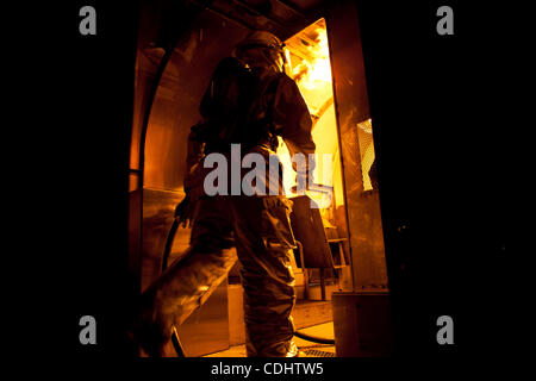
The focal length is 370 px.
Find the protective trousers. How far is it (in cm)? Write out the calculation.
Location: (214, 266)
Opposite edges: (156, 350), (288, 200)
Size in pixels = sqrt((288 - 156)^2 + (350 - 200)^2) = 200 px
True size ≈ 106.1 cm
Depth = focal length * true size / size in pixels = 370 * 106.1 / 200 = 196.3 cm
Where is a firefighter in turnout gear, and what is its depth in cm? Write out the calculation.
Location: (240, 217)
Opposite edges: (161, 355), (266, 31)
Size in pixels = sqrt((266 - 161)^2 + (355 - 31)^2) = 341 px
True size ≈ 188.3 cm
Depth = focal length * true size / size in pixels = 370 * 188.3 / 341 = 204.3 cm
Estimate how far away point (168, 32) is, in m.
2.74
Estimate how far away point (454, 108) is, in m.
1.31
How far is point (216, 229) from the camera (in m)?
2.04
